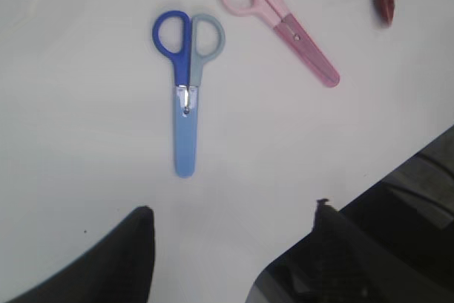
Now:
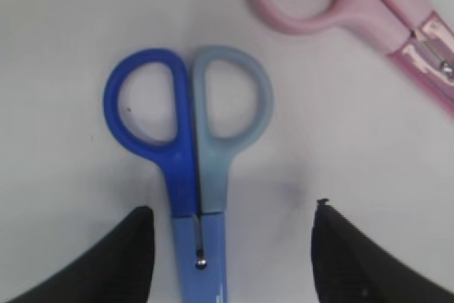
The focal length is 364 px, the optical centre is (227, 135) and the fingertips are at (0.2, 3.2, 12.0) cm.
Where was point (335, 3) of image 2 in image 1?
[252, 5]
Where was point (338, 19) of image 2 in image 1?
[253, 11]
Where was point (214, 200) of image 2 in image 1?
[195, 81]
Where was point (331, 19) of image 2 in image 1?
[250, 11]
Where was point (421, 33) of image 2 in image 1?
[285, 20]
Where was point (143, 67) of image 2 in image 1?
[170, 18]
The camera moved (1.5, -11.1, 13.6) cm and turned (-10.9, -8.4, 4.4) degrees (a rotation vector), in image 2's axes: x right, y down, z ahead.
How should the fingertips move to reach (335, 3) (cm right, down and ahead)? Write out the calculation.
Match in image 1: (252, 5)
Lens distortion: small
Without the rotation = (252, 5) rotated by (10.9, 8.4, -4.4) degrees = (297, -88)
Parallax in y = -88 - 3 = -91 px
Pixels from centre = -88 - 135 = -223 px
Depth = (focal length * move down - pixels from centre * move ahead) / parallax = (364 * (-11.1) - (-223) * 13.6) / (-91) = (-4040.4 - (-3032.8)) / (-91) = -1007.6 / (-91) = 11.1 cm
Right of the camera = (x - centre x) * depth / focal length = (335 - 227) * 11.1 / 364 = 3.3 cm
Down from the camera = (y - centre y) * depth / focal length = (3 - 135) * 11.1 / 364 = -4.0 cm
Offset = (right, down, depth) - fingertips = (3.3, -4.0, 11.1) - (0.2, 3.2, 12.0) = (3.1, -7.2, -0.9) cm
Would closing now pinch that exact spot? no
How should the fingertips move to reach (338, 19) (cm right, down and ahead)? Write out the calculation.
Match in image 1: (253, 11)
Lens distortion: small
Without the rotation = (253, 11) rotated by (10.9, 8.4, -4.4) degrees = (299, -81)
Parallax in y = -81 - 19 = -100 px
Pixels from centre = -81 - 135 = -216 px
Depth = (focal length * move down - pixels from centre * move ahead) / parallax = (364 * (-11.1) - (-216) * 13.6) / (-100) = (-4040.4 - (-2937.6)) / (-100) = -1102.8 / (-100) = 11.0 cm
Right of the camera = (x - centre x) * depth / focal length = (338 - 227) * 11.0 / 364 = 3.4 cm
Down from the camera = (y - centre y) * depth / focal length = (19 - 135) * 11.0 / 364 = -3.5 cm
Offset = (right, down, depth) - fingertips = (3.4, -3.5, 11.0) - (0.2, 3.2, 12.0) = (3.2, -6.7, -1.0) cm
Would closing now pinch that exact spot? no
